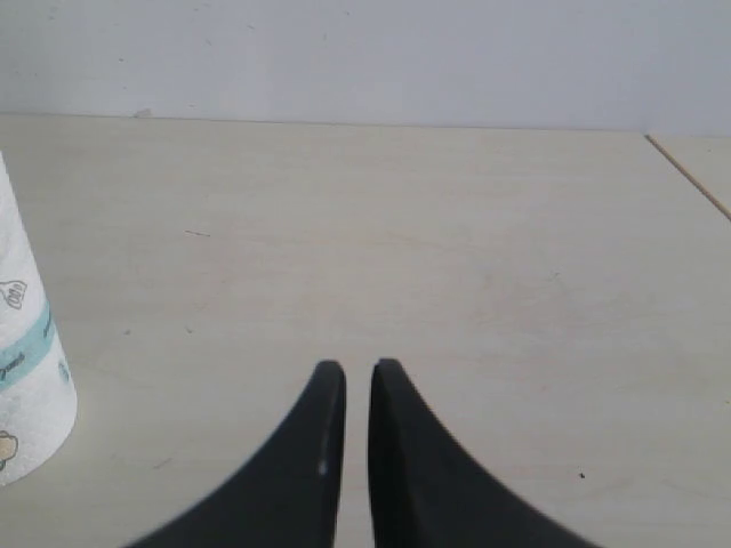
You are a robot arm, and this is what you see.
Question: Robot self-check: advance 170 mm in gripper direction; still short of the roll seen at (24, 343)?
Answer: No.

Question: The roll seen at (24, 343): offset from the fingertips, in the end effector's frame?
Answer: Move 154 mm to the left, 58 mm down and 130 mm forward.

